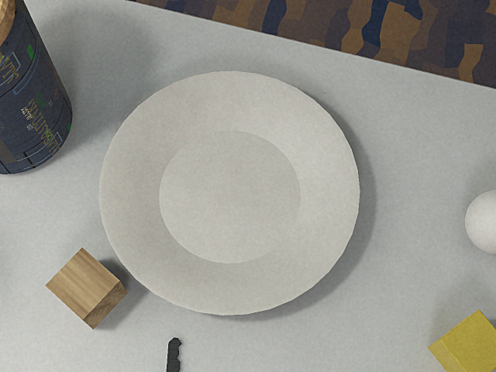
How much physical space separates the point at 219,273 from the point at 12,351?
0.13 m

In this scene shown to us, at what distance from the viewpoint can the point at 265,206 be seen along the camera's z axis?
45.8 centimetres

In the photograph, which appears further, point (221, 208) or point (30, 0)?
point (30, 0)

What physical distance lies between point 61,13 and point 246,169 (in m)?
0.18

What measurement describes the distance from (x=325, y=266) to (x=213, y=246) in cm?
7.2

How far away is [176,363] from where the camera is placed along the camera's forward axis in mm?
423

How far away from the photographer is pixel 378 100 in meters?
0.49

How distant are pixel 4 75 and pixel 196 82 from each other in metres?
0.14

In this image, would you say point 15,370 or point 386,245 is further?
point 386,245

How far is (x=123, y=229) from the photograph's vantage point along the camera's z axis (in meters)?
0.44

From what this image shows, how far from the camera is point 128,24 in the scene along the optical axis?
510mm

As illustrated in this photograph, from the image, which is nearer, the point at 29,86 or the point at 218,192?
the point at 29,86

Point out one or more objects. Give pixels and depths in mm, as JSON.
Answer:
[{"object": "plate", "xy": [229, 193], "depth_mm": 461}]

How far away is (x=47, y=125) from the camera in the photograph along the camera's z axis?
43.7cm

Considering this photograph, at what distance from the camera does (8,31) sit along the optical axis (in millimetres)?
359

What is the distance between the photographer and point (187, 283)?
429 mm

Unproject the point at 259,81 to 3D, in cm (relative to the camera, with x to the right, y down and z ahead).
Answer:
(0.7, -6.9, 47.2)

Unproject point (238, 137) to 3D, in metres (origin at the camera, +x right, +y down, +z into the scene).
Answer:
(-0.006, -0.032, 0.475)
